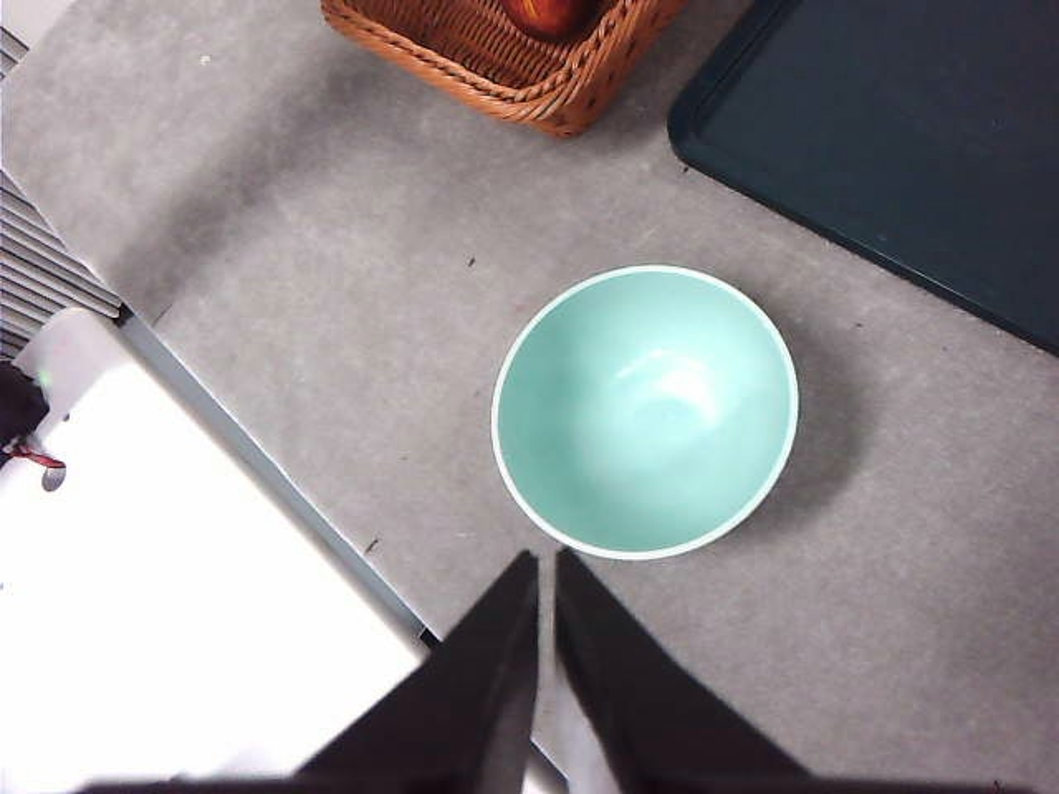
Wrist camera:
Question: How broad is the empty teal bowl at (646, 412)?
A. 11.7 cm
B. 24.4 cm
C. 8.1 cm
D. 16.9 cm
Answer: A. 11.7 cm

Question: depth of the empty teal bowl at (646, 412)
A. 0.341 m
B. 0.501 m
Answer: A. 0.341 m

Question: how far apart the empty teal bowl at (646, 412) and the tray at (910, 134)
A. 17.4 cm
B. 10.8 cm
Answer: A. 17.4 cm

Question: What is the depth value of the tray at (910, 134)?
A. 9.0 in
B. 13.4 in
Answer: B. 13.4 in

